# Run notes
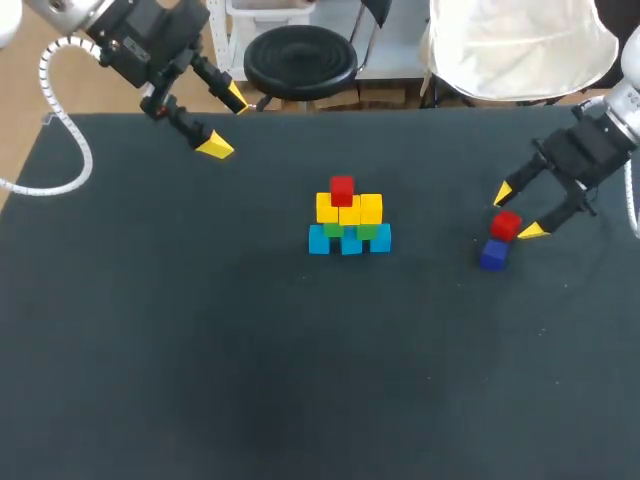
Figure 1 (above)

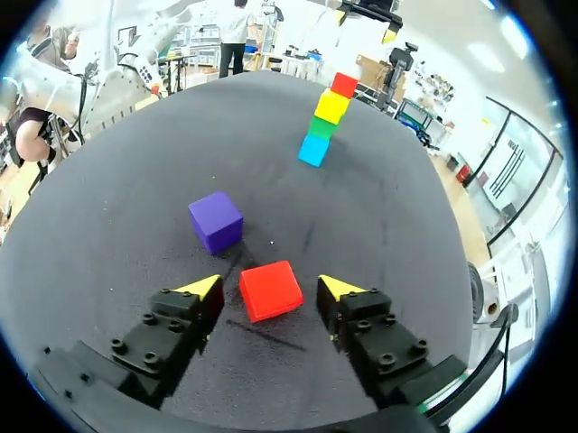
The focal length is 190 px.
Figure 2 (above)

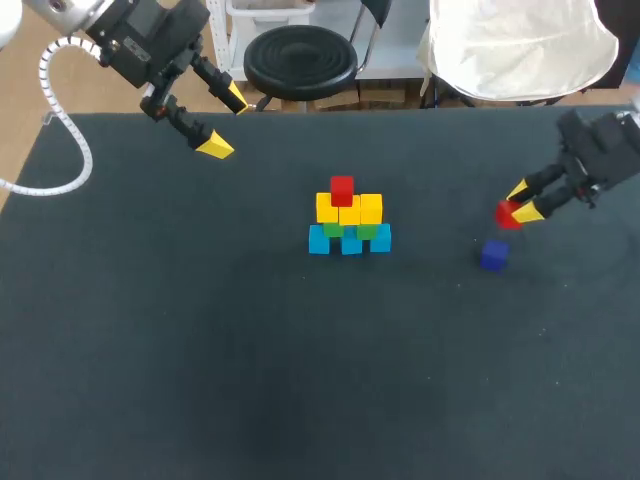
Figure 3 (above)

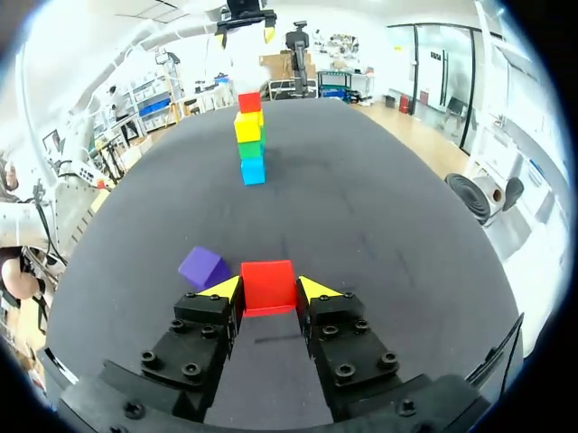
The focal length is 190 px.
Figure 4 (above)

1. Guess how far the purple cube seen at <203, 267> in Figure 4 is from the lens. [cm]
Roughly 14.0 centimetres
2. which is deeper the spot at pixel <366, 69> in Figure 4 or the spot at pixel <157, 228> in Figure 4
The spot at pixel <366, 69> in Figure 4
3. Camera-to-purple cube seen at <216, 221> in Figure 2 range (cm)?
Roughly 12.4 centimetres
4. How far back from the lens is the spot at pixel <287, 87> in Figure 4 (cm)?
Roughly 320.4 centimetres
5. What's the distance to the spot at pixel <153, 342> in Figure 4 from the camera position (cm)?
Roughly 11.3 centimetres
